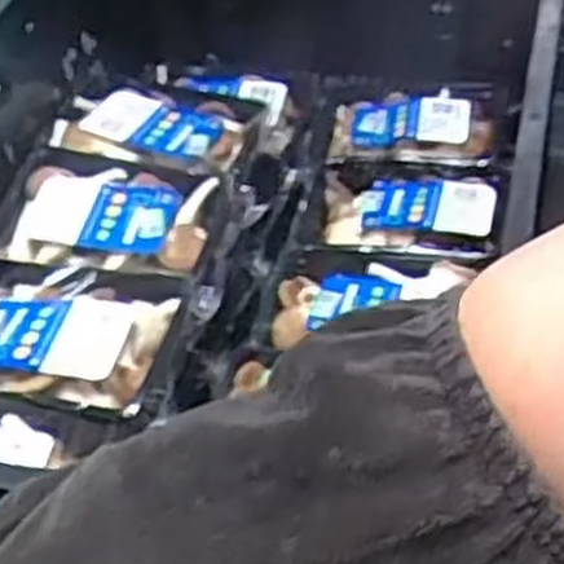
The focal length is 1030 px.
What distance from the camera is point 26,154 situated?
2.567 feet

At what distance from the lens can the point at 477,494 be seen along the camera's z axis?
20.9cm

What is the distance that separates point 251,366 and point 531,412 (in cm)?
50.0

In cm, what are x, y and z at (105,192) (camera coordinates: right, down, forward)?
(-12.7, -6.5, 75.5)

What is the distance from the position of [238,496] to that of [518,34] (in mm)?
910

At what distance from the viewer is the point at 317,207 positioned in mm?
878

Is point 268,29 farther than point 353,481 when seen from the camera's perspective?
Yes

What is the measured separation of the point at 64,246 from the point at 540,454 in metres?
0.567

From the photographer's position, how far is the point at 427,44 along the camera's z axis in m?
1.041

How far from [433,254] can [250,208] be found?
0.471 feet

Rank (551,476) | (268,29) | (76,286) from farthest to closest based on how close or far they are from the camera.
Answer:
(268,29) → (76,286) → (551,476)

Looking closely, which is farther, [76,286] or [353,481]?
[76,286]

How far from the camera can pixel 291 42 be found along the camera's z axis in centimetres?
102.4

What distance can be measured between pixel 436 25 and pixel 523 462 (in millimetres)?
863

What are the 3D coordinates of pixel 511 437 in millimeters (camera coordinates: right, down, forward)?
(48, 32, 209)

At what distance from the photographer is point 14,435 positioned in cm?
58.9

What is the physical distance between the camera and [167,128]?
826mm

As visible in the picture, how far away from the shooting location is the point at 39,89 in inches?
32.56

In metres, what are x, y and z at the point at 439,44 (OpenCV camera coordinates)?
(0.160, -0.240, 1.043)

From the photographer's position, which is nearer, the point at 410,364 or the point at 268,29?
the point at 410,364

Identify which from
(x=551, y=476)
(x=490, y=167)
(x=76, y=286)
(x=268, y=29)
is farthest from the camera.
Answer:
(x=268, y=29)

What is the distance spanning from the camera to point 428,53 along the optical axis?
1.056 meters

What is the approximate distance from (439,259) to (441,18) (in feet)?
1.091
